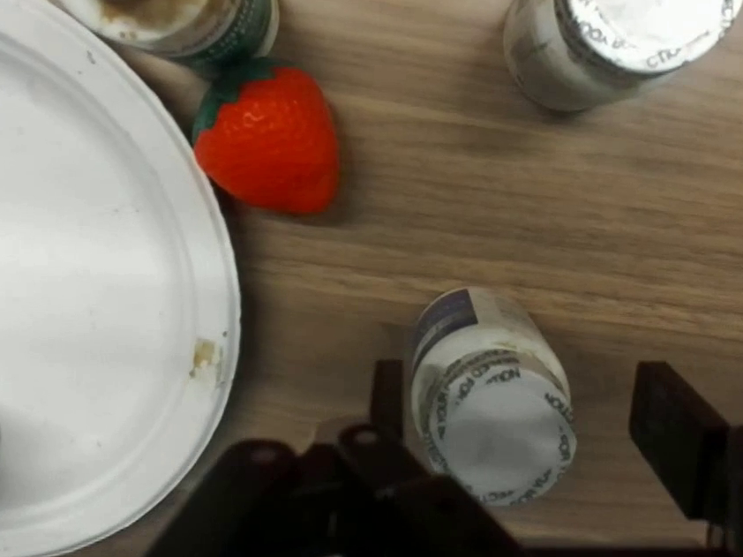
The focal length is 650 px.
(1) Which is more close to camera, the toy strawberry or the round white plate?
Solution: the toy strawberry
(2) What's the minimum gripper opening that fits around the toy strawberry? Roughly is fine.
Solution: 43 mm
